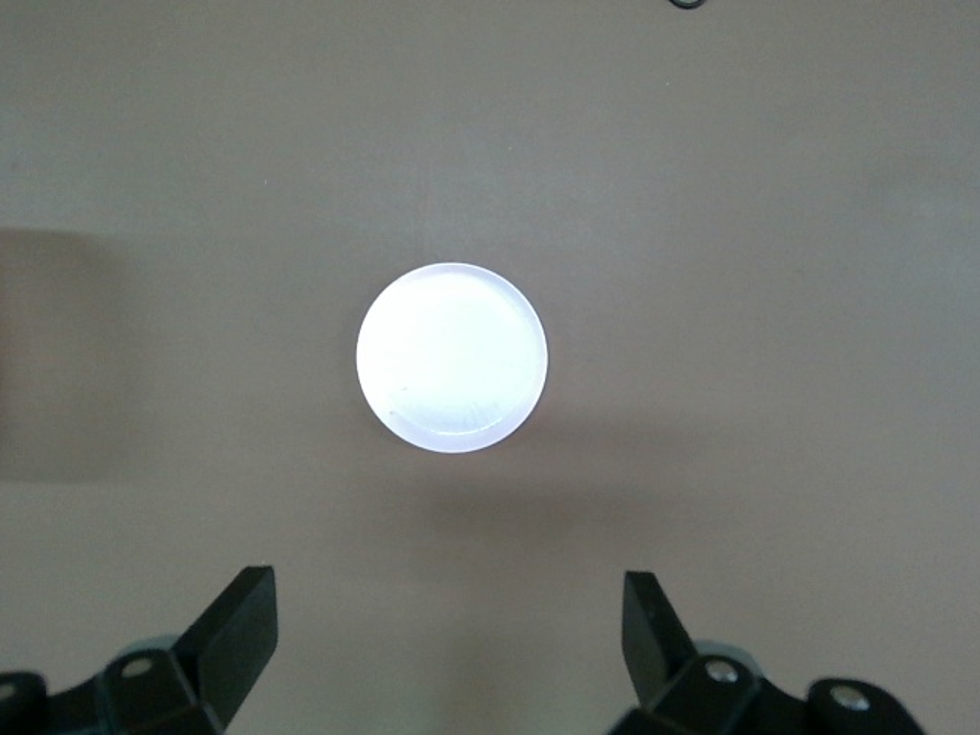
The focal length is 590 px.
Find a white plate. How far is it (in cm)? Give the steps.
Position in the image: (450, 343)
Endpoints: (357, 358), (547, 358)
Span in the image = 547 - 357 = 190 px
Actual span: about 18.5 cm
Distance = focal length * actual span / span in the image = 590 * 18.5 / 190 = 57.4 cm
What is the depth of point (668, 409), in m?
0.591
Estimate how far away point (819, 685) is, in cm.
9.9
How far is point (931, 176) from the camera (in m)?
0.557
